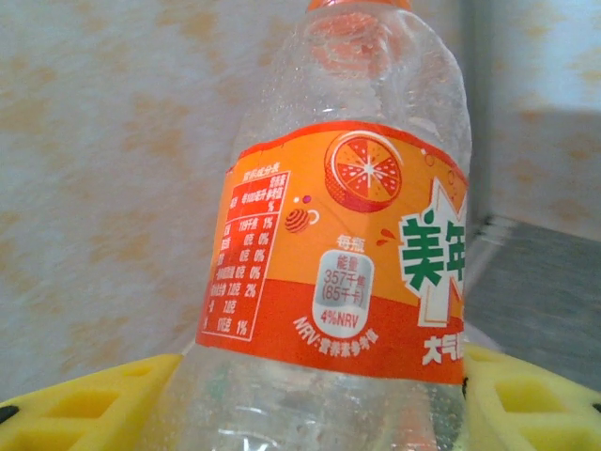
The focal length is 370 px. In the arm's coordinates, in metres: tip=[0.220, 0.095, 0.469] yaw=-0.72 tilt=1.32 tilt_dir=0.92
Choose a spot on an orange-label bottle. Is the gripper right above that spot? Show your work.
Orange-label bottle: at (343, 254)
Going straight down, the gripper lands at: (300, 363)
Offset right in the picture ≈ 0.019 m
Offset up in the picture ≈ -0.001 m
Picture right, in the arm's axes = (cos(yaw), sin(yaw)) = (cos(-0.72), sin(-0.72)) = (0.752, -0.659)
Picture up, in the arm's axes = (-sin(yaw), cos(yaw)) = (0.659, 0.752)
Move = offset right × picture right + offset up × picture up = 0.019 × (0.752, -0.659) + (-0.001) × (0.659, 0.752) = (0.014, -0.013) m
New position = tip + move = (0.220, 0.095) + (0.014, -0.013) = (0.234, 0.082) m
Length of the move = √(0.014² + (-0.013)²) = 0.019 m
Lined up (within 0.02 m)? 0.019 < 0.02, so yes
